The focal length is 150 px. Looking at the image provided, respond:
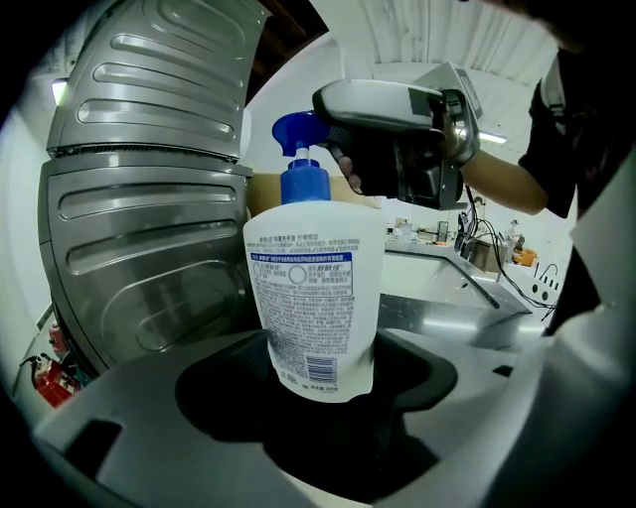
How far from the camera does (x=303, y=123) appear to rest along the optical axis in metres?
0.07

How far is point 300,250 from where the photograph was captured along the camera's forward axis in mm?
60

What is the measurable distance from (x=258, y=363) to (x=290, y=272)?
0.191 ft

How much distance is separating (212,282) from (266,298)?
0.39m

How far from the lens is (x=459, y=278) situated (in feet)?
1.30

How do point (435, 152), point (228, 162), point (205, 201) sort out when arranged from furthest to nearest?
point (228, 162) > point (205, 201) > point (435, 152)

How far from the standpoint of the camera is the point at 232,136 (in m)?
0.32

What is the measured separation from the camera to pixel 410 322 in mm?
189

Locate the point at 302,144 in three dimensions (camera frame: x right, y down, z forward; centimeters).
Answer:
(-1.1, -6.7, 7.8)

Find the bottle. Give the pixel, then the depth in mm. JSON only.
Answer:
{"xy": [313, 288], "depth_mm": 63}

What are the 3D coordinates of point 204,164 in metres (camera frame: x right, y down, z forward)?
(-0.283, -0.222, 0.275)

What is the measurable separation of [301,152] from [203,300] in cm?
42.7

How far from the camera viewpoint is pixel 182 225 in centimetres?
26.2

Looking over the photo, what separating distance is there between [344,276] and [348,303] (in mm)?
13

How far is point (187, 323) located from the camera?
28.2 centimetres

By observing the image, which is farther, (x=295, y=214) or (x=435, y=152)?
(x=435, y=152)

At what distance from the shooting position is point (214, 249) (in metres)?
0.35

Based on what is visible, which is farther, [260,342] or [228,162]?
[228,162]
